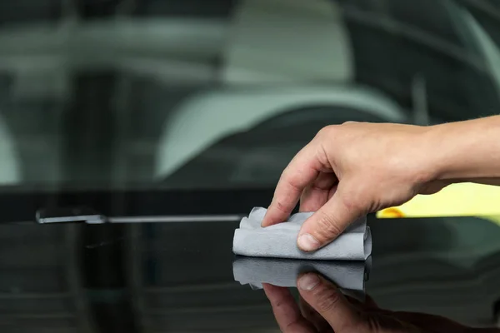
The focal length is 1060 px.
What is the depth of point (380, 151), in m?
0.795
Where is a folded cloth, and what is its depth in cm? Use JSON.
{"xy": [287, 239], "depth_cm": 84.7}
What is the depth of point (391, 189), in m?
0.801
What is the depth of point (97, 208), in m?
1.140
